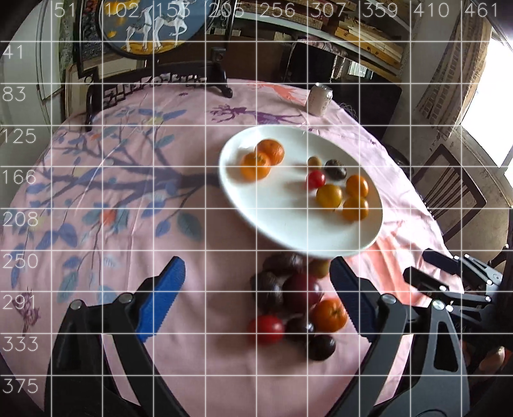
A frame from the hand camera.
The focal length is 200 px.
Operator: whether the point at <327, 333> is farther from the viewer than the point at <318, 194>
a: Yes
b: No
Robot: b
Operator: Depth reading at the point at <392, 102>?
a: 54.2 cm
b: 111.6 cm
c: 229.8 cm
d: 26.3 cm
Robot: b
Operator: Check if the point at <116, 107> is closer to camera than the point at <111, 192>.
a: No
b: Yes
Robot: a
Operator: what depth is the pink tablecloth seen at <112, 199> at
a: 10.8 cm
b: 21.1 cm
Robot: b
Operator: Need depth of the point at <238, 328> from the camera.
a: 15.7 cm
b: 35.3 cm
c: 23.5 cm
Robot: a
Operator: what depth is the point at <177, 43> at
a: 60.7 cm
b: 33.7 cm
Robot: b
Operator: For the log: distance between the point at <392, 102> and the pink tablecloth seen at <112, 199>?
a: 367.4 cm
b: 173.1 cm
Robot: b
